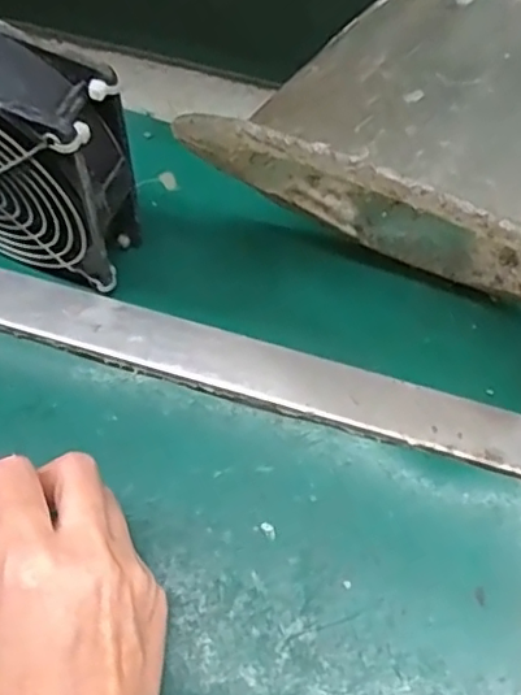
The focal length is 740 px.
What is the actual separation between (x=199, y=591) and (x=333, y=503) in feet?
0.25

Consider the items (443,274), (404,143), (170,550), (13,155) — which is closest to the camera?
(404,143)

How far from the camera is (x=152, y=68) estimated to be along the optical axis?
457 mm

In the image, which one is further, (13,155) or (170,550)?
(170,550)

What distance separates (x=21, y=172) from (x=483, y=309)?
235 mm

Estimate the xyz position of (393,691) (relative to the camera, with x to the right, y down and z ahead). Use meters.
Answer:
(0.057, 0.149, 0.313)

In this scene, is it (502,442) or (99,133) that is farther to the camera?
(502,442)

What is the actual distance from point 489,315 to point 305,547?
0.15 m

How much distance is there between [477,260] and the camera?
1.223ft

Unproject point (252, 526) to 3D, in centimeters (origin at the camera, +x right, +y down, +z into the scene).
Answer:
(-0.4, 8.4, 34.0)

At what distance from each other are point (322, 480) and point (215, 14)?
1.688ft

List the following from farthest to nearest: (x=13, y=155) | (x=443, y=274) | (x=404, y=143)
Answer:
(x=443, y=274)
(x=13, y=155)
(x=404, y=143)

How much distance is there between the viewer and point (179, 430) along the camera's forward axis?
14.13 inches

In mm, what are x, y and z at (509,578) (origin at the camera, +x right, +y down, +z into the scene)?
(113, 106, 335)

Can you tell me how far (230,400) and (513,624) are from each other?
164 millimetres

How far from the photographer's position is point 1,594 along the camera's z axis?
243mm

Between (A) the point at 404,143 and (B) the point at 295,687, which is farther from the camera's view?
(B) the point at 295,687

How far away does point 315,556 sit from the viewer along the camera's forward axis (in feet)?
1.10

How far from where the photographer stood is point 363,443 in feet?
1.17

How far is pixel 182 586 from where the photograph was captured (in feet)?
1.07

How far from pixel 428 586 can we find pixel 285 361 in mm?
126

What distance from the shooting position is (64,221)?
33.6 centimetres

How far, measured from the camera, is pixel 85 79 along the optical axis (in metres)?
0.30
